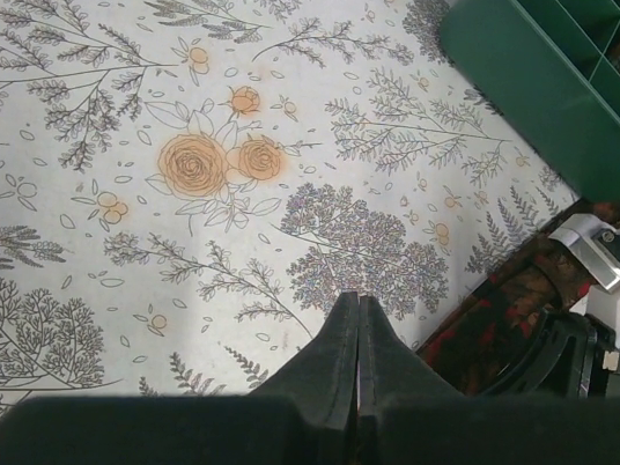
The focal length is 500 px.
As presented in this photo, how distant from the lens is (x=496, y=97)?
391 millimetres

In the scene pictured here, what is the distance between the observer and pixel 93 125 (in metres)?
0.289

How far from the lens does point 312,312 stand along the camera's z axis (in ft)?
1.024

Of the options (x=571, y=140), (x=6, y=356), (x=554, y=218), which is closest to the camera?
(x=6, y=356)

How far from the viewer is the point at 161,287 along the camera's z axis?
284 millimetres

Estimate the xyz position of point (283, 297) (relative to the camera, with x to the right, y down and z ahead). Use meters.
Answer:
(-0.015, 0.040, 0.307)

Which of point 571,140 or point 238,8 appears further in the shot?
point 571,140

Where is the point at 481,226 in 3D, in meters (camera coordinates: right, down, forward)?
(0.134, -0.005, 0.375)

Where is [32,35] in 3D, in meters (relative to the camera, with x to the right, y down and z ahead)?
(-0.148, -0.106, 0.288)

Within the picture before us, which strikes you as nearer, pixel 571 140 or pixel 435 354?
pixel 435 354

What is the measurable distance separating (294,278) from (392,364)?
8.79 inches

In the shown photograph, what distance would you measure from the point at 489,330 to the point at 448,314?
0.103 ft

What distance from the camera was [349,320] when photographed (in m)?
0.120

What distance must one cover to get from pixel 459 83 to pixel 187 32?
21.1 cm

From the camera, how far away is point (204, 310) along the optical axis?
0.290 metres

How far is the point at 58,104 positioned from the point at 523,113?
32.4 cm

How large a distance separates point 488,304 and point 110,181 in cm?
25.6

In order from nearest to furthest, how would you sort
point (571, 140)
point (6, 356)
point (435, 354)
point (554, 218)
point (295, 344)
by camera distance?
point (6, 356) → point (295, 344) → point (435, 354) → point (571, 140) → point (554, 218)

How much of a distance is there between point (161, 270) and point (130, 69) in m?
0.118

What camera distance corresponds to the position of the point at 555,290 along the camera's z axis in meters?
0.368

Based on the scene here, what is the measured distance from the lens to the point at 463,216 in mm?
370

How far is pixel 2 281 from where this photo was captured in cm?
25.9

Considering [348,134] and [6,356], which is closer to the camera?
[6,356]
